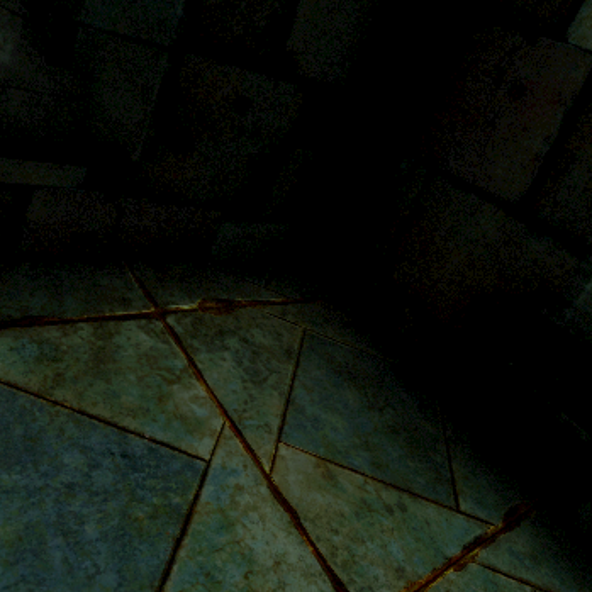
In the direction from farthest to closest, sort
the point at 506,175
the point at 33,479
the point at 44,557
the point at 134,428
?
the point at 506,175
the point at 134,428
the point at 33,479
the point at 44,557

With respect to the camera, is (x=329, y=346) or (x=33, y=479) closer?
(x=33, y=479)

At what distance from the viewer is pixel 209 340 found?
148 cm

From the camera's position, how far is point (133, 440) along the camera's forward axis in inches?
44.0

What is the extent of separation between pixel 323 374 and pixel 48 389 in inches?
28.2

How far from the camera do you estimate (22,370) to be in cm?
115

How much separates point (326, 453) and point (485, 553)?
1.29 ft

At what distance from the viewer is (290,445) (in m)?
1.28

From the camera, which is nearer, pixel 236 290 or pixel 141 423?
pixel 141 423

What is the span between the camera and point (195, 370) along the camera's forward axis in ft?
4.46

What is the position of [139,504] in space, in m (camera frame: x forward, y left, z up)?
(1.01, 0.28, -0.36)

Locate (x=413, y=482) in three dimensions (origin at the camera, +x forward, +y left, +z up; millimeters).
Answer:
(1340, -274, -429)

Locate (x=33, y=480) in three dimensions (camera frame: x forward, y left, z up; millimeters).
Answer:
(969, 449, -309)

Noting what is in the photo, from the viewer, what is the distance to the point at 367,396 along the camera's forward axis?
1552mm

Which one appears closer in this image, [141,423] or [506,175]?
[141,423]

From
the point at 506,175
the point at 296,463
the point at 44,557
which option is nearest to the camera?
the point at 44,557

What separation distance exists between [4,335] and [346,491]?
821mm

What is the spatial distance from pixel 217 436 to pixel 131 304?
1.54ft

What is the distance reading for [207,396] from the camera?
4.28 ft

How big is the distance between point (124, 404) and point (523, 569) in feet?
3.04

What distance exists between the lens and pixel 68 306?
1367 mm

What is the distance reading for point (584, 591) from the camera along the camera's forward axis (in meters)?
1.28

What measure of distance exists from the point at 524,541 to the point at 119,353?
1.03m
